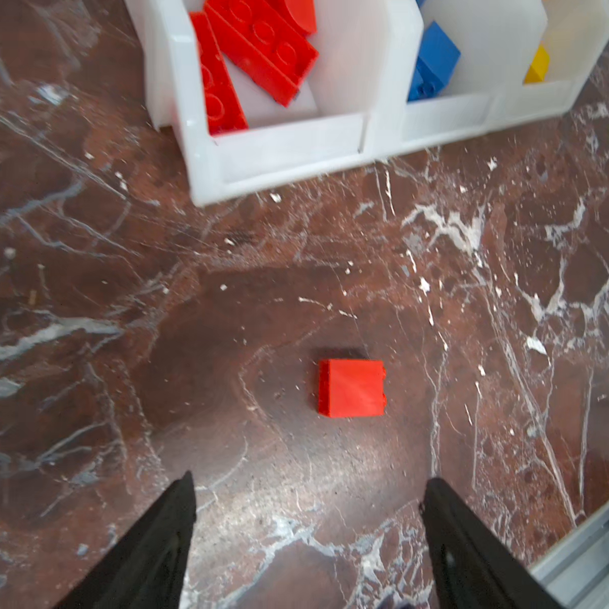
Operator: how far in front of the tool tip is the blue lego at (x=437, y=60), along the approach
[m] Roughly is fine. Tell me briefly.
Robot: About 0.23 metres, forward only.
Operator: how far do I still have to push forward to be even with the red lego at (x=352, y=379)
[m] Roughly is fine. Tell me briefly.
Robot: 0.10 metres.
Operator: What left-right and up-down translation of the end effector aligns it with the blue lego at (x=437, y=60), leaving depth alone, in m? Roughly is fine. Answer in a sentence.
Robot: Go 0.10 metres right and 0.12 metres up.
Operator: The gripper needs to line up with the red lego at (x=352, y=379); what side-to-side move does that take, in m? Roughly is fine. Tell me briefly.
Robot: Roughly 0.03 metres right.
